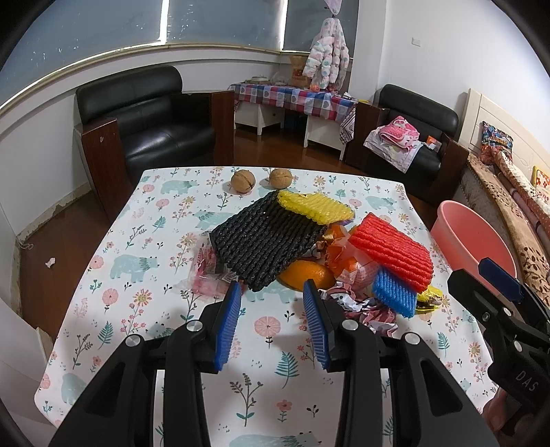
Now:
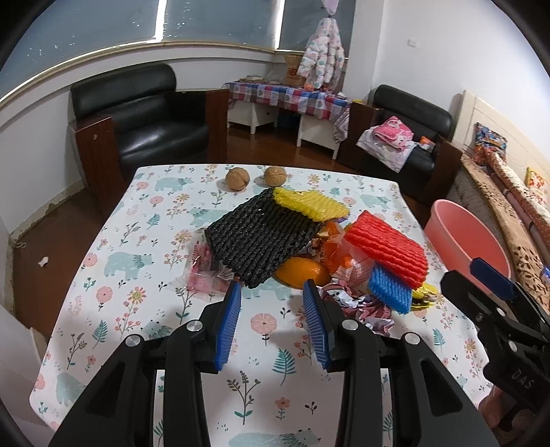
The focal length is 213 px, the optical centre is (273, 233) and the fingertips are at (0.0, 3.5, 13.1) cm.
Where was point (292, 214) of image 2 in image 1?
[296, 217]
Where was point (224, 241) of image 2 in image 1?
[229, 245]
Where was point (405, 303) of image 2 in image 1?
[410, 306]
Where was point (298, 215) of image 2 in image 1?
[302, 218]
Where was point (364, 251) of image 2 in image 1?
[369, 254]
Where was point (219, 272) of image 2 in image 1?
[223, 275]
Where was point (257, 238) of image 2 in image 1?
[261, 241]
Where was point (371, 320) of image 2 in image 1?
[374, 324]
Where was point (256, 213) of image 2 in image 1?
[261, 216]
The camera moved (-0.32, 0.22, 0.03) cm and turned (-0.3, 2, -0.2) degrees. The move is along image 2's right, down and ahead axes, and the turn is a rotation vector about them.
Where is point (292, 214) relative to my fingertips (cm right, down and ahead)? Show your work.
In image 1: (296, 217)
Lens distortion: small
With the camera's turn undone = (296, 217) rotated by (0.3, -2, 0.2) degrees = (289, 216)
Parallax in x = 289 - 292 = -3 px, too small to triangulate
Estimated depth: about 21.2 cm
Right of the camera = (x - centre x) * depth / focal length = (292 - 273) * 21.2 / 213 = 1.9 cm
Down from the camera = (y - centre y) * depth / focal length = (214 - 233) * 21.2 / 213 = -1.9 cm
From the fingertips = (right, down, depth) - fingertips = (1.9, -1.9, 21.2) - (0.0, 3.5, 13.1) = (1.9, -5.4, 8.1) cm
Between the fingers? no
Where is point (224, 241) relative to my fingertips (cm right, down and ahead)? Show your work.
In image 1: (229, 245)
Lens distortion: small
With the camera's turn undone = (229, 245) rotated by (0.3, -2, 0.2) degrees = (221, 244)
Parallax in x = 221 - 224 = -3 px, too small to triangulate
Estimated depth: about 19.2 cm
Right of the camera = (x - centre x) * depth / focal length = (224 - 273) * 19.2 / 213 = -4.4 cm
Down from the camera = (y - centre y) * depth / focal length = (241 - 233) * 19.2 / 213 = 0.7 cm
From the fingertips = (right, down, depth) - fingertips = (-4.4, 0.7, 19.2) - (0.0, 3.5, 13.1) = (-4.4, -2.8, 6.1) cm
Between the fingers? no
